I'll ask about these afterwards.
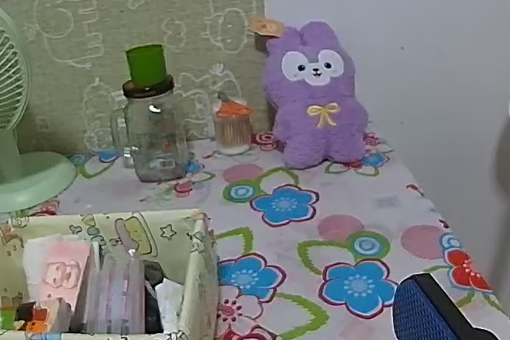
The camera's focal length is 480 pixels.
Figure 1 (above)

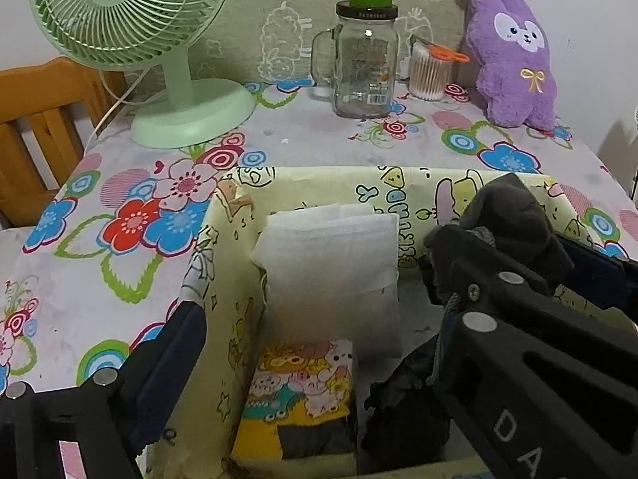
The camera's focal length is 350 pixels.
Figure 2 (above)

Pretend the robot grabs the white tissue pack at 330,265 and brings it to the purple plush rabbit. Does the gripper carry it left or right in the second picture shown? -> Right
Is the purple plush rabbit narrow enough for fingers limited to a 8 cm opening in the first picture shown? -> No
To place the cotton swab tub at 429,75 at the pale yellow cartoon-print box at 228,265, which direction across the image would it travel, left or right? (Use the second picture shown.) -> Left
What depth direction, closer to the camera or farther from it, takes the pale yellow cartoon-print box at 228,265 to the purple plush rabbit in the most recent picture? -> Farther
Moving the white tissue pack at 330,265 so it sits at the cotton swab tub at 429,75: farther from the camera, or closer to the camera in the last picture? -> Farther
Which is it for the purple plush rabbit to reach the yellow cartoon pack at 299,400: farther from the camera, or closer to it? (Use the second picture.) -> Closer
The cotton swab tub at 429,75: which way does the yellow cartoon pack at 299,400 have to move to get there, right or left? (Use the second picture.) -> Right
